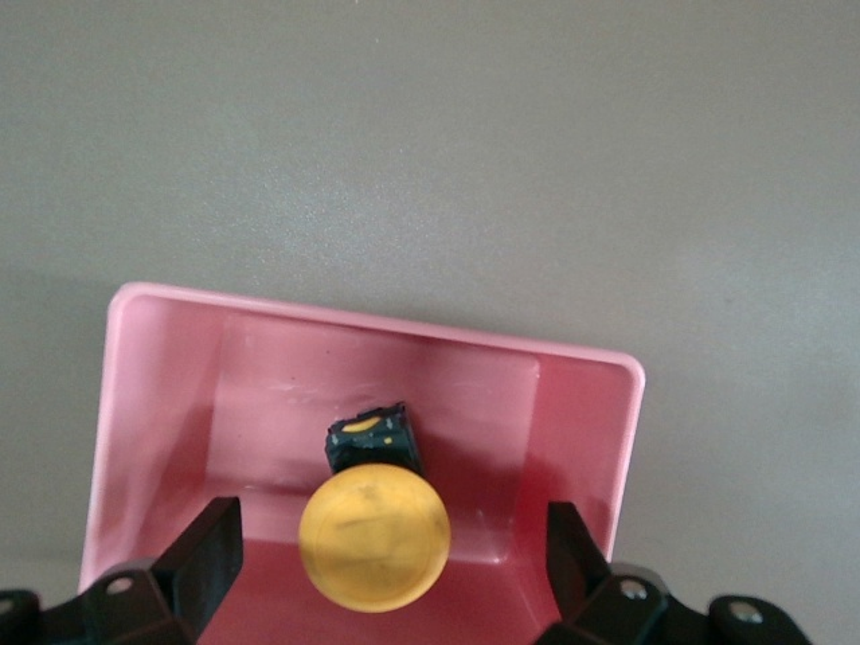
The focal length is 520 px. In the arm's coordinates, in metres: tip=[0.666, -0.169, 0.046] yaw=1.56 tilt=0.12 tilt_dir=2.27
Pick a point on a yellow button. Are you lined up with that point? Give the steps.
Yellow button: pixel (375, 536)
Going straight down, the gripper lands at: (399, 513)
Offset right in the image ≈ -0.006 m
Offset up in the image ≈ 0.008 m, ignoring height (the point only appears below the landing spot because of the viewpoint)
Image right, in the arm's axes = (cos(yaw), sin(yaw)) = (cos(1.56), sin(1.56)) = (0.011, 1.000)
Image up, in the arm's axes = (-sin(yaw), cos(yaw)) = (-1.000, 0.011)
Move = offset right · image right + offset up · image up = -0.006 · (0.011, 1.000) + 0.008 · (-1.000, 0.011) = (-0.008, -0.006) m
New position = tip + move = (0.666, -0.169) + (-0.008, -0.006) = (0.658, -0.175) m
Length of the move = √((-0.008)² + (-0.006)²) = 0.010 m
Lined up (within 0.02 m)? 0.010 < 0.02, so yes
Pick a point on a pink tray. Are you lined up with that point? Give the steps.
Pink tray: pixel (161, 403)
Going straight down, the gripper lands at: (399, 513)
Offset right in the image ≈ -0.071 m
Offset up in the image ≈ 0.037 m
Image right, in the arm's axes = (cos(yaw), sin(yaw)) = (cos(1.56), sin(1.56)) = (0.011, 1.000)
Image up, in the arm's axes = (-sin(yaw), cos(yaw)) = (-1.000, 0.011)
Move = offset right · image right + offset up · image up = -0.071 · (0.011, 1.000) + 0.037 · (-1.000, 0.011) = (-0.038, -0.071) m
New position = tip + move = (0.666, -0.169) + (-0.038, -0.071) = (0.628, -0.240) m
Length of the move = √((-0.038)² + (-0.071)²) = 0.081 m
Lined up (within 0.02 m)? 0.081 ≥ 0.02, so no
